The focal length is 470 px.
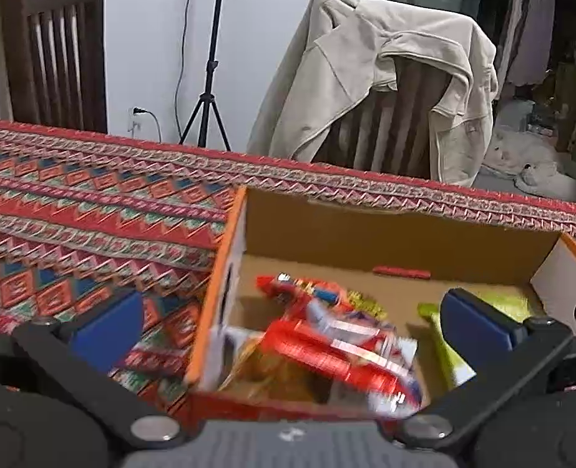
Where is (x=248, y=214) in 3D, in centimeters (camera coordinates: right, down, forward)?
(-3.5, -1.7, 41.5)

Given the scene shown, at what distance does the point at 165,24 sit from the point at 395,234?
1.309 metres

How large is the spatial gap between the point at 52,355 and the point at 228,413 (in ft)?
0.503

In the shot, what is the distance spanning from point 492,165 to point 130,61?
232.6 centimetres

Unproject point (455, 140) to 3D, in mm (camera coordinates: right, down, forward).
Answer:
(435, -234, 1139)

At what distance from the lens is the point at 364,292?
41.3 centimetres

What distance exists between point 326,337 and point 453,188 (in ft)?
1.484

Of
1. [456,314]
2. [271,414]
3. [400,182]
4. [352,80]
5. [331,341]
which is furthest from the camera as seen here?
[352,80]

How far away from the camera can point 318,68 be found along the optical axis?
105.4 cm

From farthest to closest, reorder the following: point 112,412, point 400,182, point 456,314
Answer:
point 400,182
point 456,314
point 112,412

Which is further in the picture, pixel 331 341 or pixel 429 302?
pixel 429 302

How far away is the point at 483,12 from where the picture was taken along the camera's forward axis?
2686 mm

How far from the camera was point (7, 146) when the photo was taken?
0.543m

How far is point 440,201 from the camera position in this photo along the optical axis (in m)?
0.596

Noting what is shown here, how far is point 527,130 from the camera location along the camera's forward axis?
340.3cm

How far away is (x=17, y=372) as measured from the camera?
0.268ft

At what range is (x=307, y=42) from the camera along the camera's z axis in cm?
106.4

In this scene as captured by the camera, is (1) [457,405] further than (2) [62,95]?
No

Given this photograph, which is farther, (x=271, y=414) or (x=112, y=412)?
(x=271, y=414)

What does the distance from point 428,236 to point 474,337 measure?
12.45 inches

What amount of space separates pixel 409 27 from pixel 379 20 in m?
0.077

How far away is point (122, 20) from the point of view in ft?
3.686

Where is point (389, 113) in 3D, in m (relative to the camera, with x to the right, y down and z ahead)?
(0.260, -0.306, 1.151)
